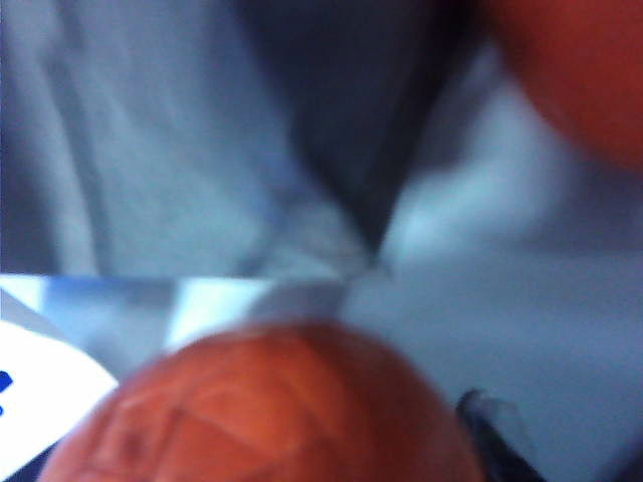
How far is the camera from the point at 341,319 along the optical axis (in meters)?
0.13
